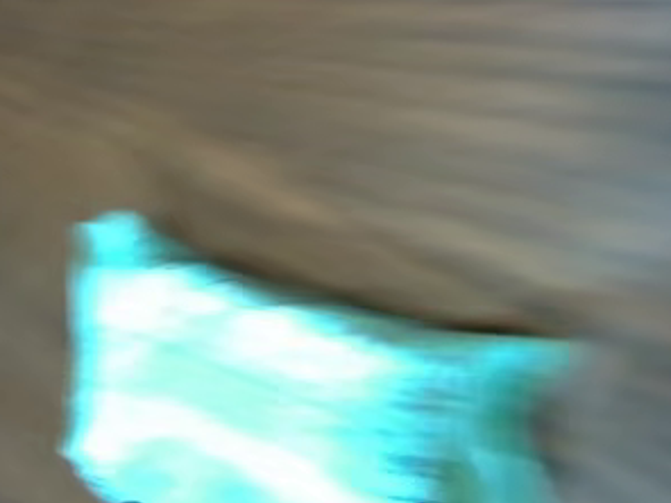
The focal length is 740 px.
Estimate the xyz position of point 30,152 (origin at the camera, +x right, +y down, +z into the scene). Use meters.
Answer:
(-0.101, -0.033, 0.237)

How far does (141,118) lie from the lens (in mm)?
207

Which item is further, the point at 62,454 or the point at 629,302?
the point at 62,454

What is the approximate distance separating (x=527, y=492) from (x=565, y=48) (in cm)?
9.0

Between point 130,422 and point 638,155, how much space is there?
5.51 inches

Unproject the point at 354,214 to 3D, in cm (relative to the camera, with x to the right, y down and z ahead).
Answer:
(0.4, -0.9, 17.3)

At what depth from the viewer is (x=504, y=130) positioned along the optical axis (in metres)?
0.15

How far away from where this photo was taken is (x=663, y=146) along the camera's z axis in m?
0.14

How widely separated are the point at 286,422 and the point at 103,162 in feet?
0.33

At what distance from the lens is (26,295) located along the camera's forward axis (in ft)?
0.82

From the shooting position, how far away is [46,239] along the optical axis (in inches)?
9.41

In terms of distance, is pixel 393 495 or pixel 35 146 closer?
pixel 393 495

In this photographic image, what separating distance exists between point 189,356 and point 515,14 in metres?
0.11

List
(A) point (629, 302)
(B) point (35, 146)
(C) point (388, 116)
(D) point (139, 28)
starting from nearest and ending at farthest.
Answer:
(A) point (629, 302) < (C) point (388, 116) < (D) point (139, 28) < (B) point (35, 146)

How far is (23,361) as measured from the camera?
257mm

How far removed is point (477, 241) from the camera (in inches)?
6.23

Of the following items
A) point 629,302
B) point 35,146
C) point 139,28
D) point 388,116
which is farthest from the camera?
point 35,146

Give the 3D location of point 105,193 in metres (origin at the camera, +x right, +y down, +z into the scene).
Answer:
(-0.070, -0.018, 0.220)

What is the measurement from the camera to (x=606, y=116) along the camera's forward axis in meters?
0.14

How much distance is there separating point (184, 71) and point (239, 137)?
2.5 cm

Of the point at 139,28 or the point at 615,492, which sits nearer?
the point at 615,492

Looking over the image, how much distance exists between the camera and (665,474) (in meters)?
0.14

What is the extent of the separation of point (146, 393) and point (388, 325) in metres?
0.07
